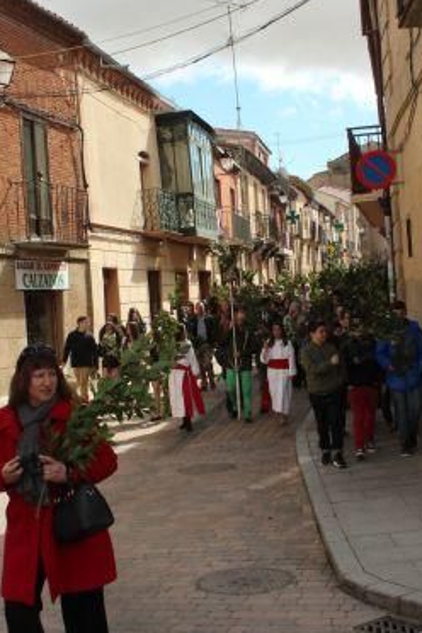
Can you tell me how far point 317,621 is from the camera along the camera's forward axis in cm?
529

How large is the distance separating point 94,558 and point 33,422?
2.18 feet

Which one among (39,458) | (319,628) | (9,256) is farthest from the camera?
(9,256)

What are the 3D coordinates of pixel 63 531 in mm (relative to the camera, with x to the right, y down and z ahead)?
(-636, 931, 3978)

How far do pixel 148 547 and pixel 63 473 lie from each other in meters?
3.68

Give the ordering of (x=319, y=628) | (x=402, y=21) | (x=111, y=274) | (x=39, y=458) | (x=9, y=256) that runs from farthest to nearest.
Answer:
(x=111, y=274), (x=9, y=256), (x=402, y=21), (x=319, y=628), (x=39, y=458)

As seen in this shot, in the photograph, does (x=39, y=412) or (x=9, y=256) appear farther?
(x=9, y=256)

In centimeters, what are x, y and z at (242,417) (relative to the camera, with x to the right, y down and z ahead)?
(48, 156, 1435)

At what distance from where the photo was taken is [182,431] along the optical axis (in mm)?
13835

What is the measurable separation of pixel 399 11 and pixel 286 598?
6154mm

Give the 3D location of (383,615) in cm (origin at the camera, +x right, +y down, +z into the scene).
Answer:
(99, 171, 535)

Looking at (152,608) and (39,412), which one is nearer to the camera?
(39,412)

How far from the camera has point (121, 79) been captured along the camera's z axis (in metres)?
21.3

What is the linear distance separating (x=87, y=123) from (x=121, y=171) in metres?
2.08

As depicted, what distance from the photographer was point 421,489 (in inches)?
325

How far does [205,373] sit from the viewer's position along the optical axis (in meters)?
18.4

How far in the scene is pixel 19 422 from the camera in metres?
4.08

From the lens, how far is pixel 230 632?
5.20 m

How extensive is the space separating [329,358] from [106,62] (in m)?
12.4

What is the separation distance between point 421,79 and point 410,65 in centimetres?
86

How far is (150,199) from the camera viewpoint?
891 inches

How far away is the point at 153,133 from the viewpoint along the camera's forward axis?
2379cm
